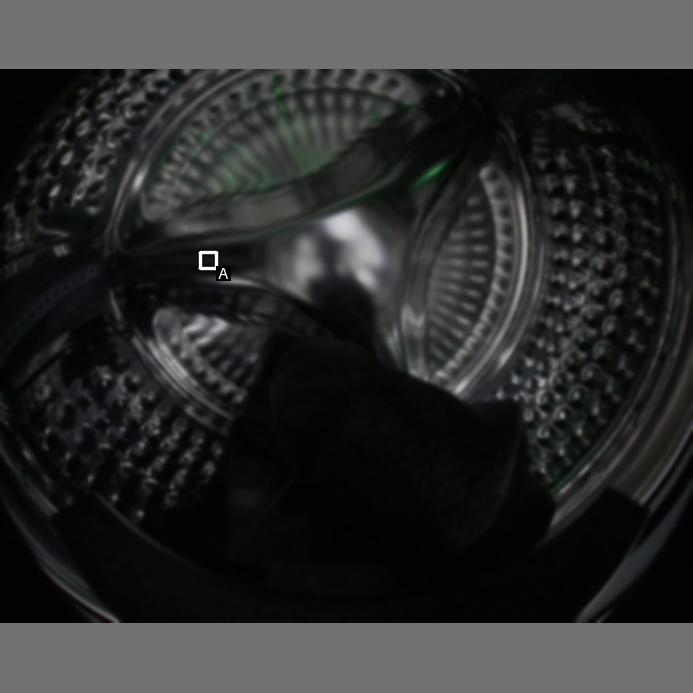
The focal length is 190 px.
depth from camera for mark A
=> 4.7 inches
